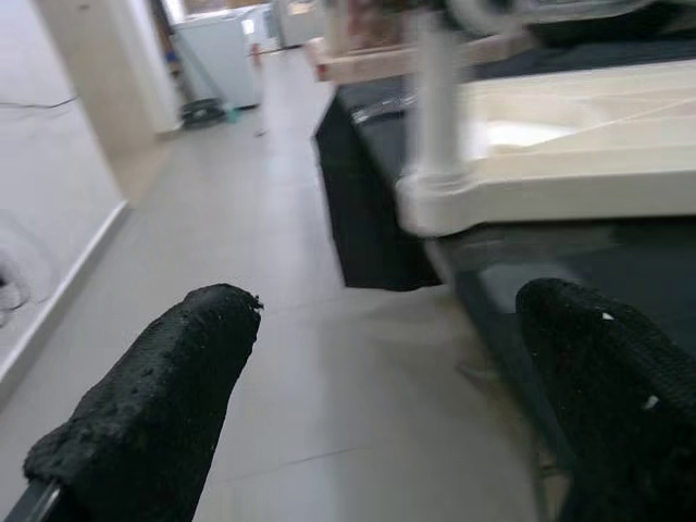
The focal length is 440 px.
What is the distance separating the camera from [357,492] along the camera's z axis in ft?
2.844

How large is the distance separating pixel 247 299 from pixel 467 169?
221mm

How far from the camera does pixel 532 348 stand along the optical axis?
0.097 metres

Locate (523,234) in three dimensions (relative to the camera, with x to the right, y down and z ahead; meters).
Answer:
(0.120, -0.019, 0.317)

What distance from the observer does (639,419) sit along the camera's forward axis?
0.211ft

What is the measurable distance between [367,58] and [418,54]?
91.2cm

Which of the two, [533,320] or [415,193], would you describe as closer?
[533,320]

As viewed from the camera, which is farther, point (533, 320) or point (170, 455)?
point (533, 320)

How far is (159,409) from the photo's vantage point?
0.064 m

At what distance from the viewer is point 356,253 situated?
0.971 meters

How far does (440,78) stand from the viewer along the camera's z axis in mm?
253

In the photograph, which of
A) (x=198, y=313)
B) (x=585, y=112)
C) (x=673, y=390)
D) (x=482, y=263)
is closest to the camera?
(x=673, y=390)

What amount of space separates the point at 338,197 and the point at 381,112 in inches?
12.53

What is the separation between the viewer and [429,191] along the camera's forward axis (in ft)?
0.961

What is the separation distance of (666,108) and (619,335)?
44.5 centimetres

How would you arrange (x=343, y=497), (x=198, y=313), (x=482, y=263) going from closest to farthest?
(x=198, y=313) < (x=482, y=263) < (x=343, y=497)

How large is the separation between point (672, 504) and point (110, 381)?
8.0cm

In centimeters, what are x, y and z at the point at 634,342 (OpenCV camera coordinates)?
(4.4, 1.3, 6.9)

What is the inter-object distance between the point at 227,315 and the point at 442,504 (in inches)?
34.40

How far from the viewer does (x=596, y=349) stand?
74 millimetres

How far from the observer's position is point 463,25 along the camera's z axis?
229 mm

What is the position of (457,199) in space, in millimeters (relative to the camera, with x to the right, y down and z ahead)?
(68, -40, 292)

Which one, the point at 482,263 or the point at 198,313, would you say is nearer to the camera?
the point at 198,313
